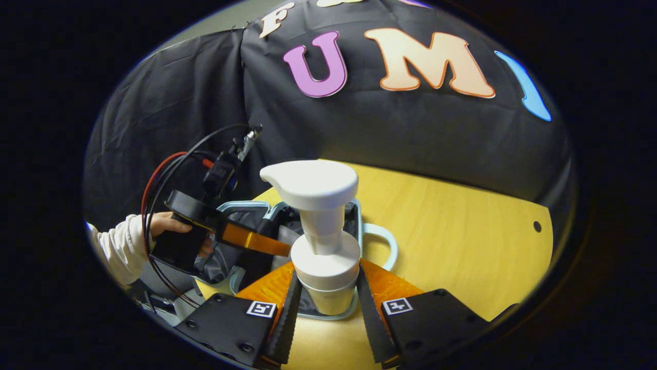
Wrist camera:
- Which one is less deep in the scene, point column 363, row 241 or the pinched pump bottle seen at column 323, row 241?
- the pinched pump bottle seen at column 323, row 241
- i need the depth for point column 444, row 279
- 8.6 inches
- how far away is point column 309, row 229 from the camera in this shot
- 3.1 inches
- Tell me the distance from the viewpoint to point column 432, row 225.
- 13.9 inches
